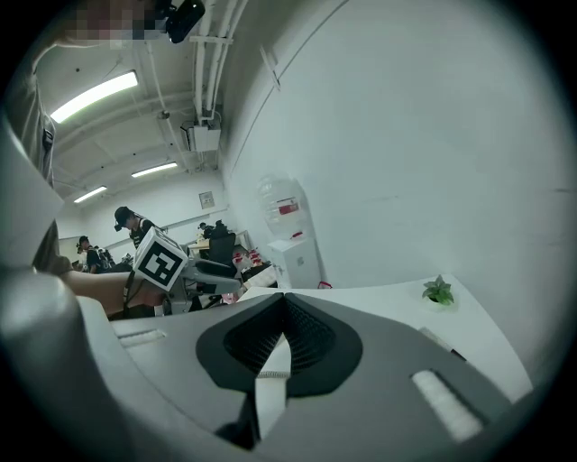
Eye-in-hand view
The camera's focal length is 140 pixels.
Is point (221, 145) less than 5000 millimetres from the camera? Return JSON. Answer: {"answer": true}
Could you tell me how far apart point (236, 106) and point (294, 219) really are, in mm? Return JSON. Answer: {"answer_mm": 2028}
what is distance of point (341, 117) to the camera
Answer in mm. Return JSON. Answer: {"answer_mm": 527}
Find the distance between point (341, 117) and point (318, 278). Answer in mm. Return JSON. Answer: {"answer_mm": 1063}
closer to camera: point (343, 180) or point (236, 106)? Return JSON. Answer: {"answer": "point (343, 180)"}
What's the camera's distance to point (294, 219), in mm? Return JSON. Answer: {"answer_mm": 954}
